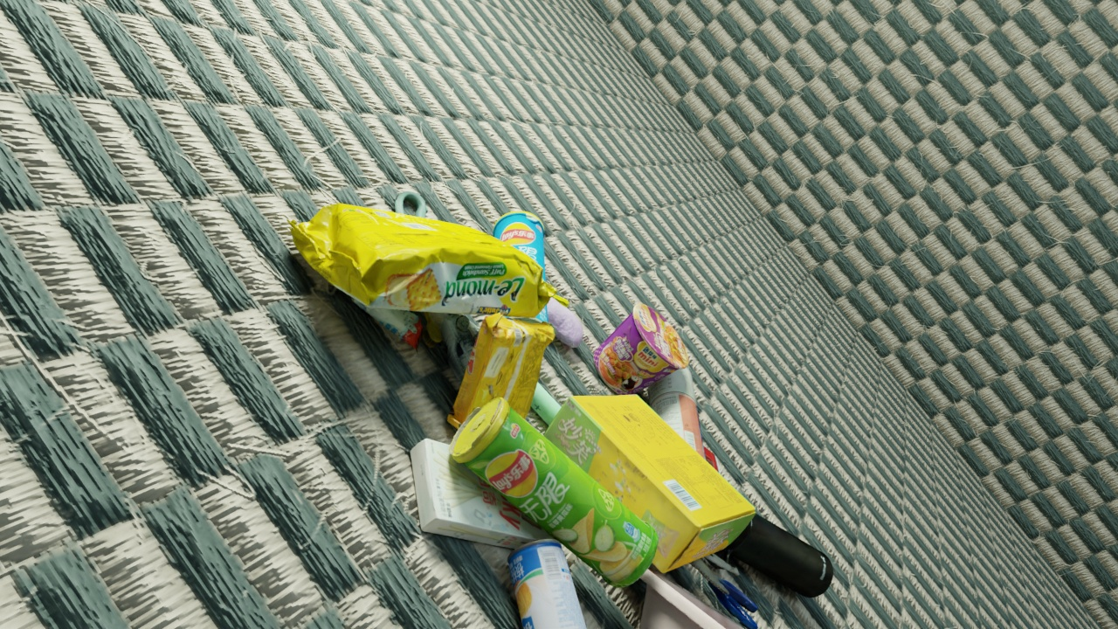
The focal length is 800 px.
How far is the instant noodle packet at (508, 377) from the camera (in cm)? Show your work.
Edges: (497, 313), (456, 428)
True span parallel to the image plane ≈ 12.7 cm
Span in pixels = sqrt((497 - 456)^2 + (428 - 313)^2) = 122 px
Depth = focal length * true span / span in pixels = 800 * 12.7 / 122 = 83.3 cm
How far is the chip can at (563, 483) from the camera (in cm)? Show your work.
Edges: (466, 418), (644, 573)
True span parallel to the image plane ≈ 22.4 cm
Span in pixels = sqrt((644 - 466)^2 + (573 - 418)^2) = 236 px
Depth = focal length * true span / span in pixels = 800 * 22.4 / 236 = 75.9 cm
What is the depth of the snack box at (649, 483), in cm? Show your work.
Edges: (569, 397), (721, 550)
True span parallel to the image plane ≈ 24.5 cm
Span in pixels = sqrt((721 - 569)^2 + (550 - 397)^2) = 216 px
Depth = focal length * true span / span in pixels = 800 * 24.5 / 216 = 90.7 cm
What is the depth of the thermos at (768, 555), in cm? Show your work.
Edges: (737, 536), (831, 582)
True span parallel to the image plane ≈ 14.1 cm
Span in pixels = sqrt((831 - 737)^2 + (582 - 536)^2) = 105 px
Depth = focal length * true span / span in pixels = 800 * 14.1 / 105 = 107.4 cm
